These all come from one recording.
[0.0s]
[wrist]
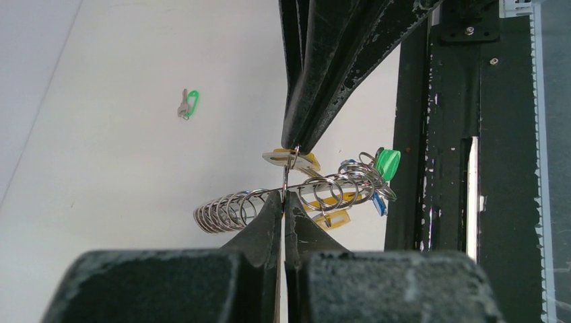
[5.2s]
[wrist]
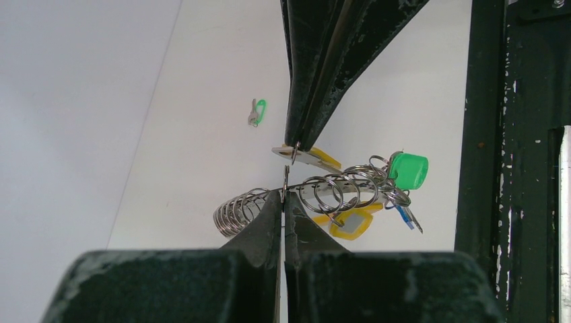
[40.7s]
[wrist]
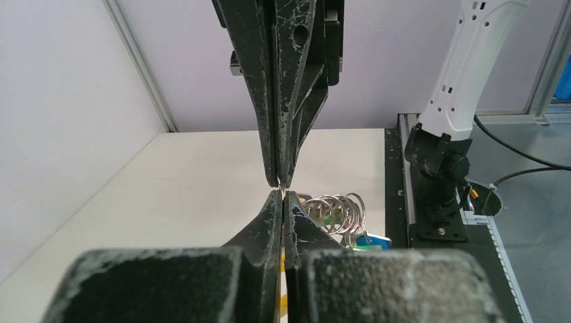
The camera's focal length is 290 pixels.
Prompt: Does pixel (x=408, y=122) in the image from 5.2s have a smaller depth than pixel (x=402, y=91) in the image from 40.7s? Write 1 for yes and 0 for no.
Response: 1

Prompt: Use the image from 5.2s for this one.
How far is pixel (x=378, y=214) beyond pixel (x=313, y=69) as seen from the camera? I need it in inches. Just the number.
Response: 11.2

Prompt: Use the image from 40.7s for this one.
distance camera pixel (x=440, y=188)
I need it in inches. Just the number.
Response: 18.6

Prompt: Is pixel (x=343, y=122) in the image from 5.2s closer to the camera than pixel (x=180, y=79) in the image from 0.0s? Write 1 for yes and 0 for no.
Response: 1

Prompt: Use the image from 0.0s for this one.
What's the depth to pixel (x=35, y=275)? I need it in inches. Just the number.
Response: 19.2

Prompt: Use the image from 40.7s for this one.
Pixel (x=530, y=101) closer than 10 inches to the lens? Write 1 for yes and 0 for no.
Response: 0

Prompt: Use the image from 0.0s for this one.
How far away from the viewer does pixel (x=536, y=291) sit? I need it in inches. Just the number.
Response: 11.8

